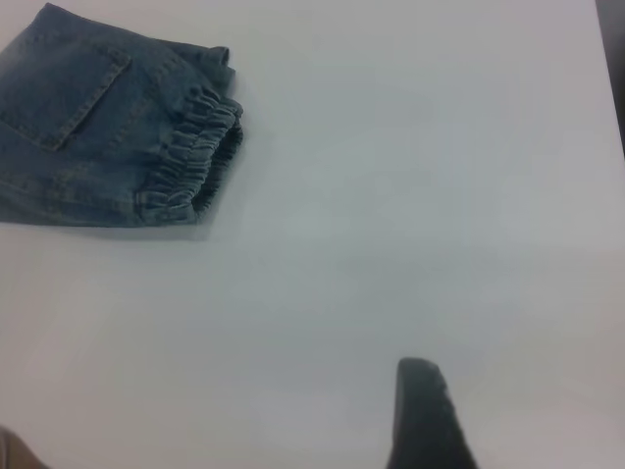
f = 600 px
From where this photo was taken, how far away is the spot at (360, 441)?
39.9 centimetres.

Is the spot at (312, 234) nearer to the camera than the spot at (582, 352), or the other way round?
The spot at (582, 352).

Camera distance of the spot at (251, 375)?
42.6 centimetres.

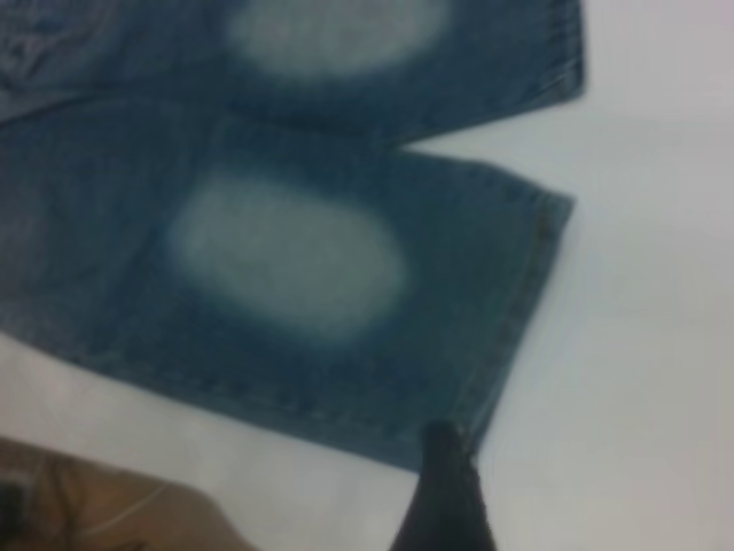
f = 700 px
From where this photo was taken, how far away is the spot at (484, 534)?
8.6 centimetres.

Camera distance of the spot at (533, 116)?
46.7 centimetres.

